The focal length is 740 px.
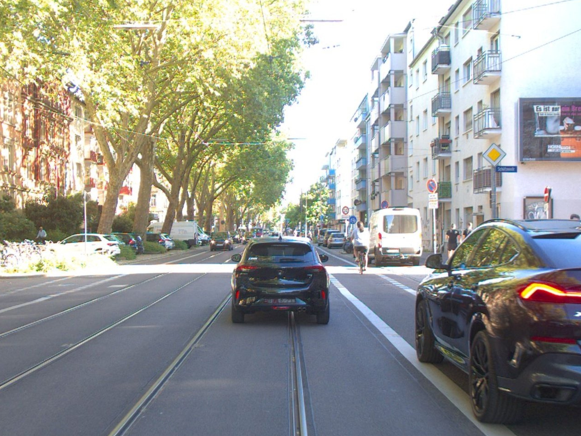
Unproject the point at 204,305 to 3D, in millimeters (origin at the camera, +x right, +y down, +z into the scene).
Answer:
(-1811, 1755, 15445)

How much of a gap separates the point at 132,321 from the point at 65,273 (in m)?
17.2

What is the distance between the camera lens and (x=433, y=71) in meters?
49.5

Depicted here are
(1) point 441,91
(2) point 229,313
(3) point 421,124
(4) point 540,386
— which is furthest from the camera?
(3) point 421,124

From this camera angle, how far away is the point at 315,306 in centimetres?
1202

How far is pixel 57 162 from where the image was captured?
60927 mm

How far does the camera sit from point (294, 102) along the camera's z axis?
55.2m

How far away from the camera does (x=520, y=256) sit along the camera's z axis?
20.4ft

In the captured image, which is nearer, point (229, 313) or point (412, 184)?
point (229, 313)

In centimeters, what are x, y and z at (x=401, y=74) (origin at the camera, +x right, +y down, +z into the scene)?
(983, -1212, 6654)

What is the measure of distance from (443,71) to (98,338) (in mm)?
41715

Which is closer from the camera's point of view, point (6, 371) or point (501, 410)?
point (501, 410)

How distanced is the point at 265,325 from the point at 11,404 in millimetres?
6042

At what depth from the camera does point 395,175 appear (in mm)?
69286

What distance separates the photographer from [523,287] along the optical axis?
226 inches

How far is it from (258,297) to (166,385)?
4.52 meters

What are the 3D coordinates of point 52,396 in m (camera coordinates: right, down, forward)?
(-2.26, 1.62, 6.94)

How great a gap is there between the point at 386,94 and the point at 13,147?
3124cm

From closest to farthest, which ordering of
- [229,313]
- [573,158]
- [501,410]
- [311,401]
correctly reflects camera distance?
[501,410] → [311,401] → [229,313] → [573,158]

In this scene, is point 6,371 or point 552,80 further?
point 552,80

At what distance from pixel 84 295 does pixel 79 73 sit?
53.9 ft

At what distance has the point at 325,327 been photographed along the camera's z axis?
12.2 m

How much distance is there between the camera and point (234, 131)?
2625 inches
